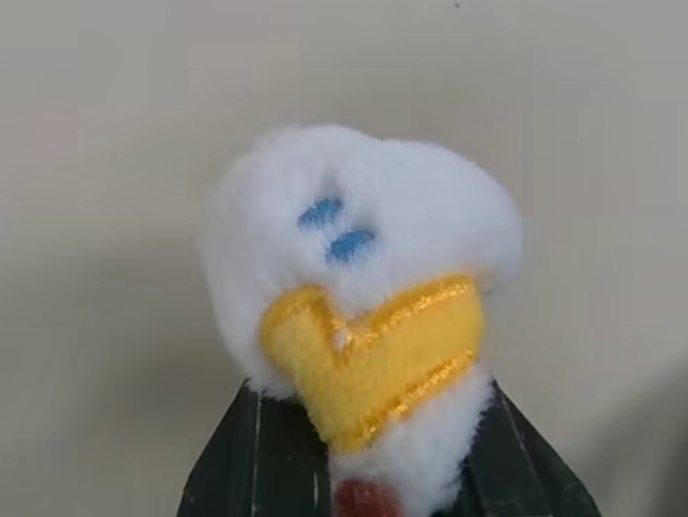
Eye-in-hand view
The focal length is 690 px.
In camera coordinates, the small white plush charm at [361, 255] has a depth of 7 cm.
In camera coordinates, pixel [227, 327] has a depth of 8 cm.
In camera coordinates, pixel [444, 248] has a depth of 8 cm.
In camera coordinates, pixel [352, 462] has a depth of 7 cm.
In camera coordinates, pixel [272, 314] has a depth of 7 cm.
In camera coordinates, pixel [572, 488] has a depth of 7 cm.
